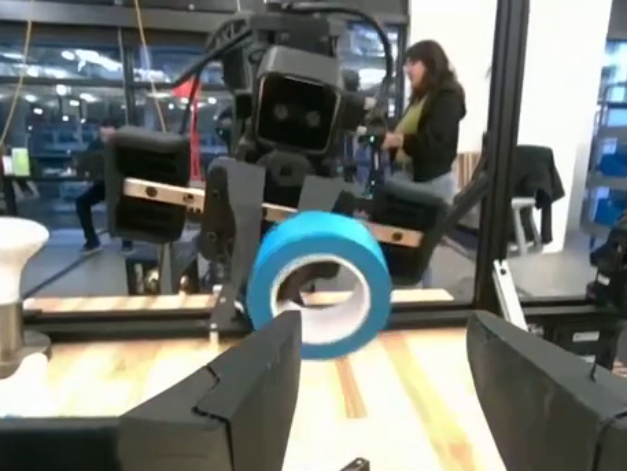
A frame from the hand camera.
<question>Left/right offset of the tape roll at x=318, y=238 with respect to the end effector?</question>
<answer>Left: 2.1 cm.</answer>
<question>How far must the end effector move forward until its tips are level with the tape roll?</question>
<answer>Approximately 6.8 cm.</answer>
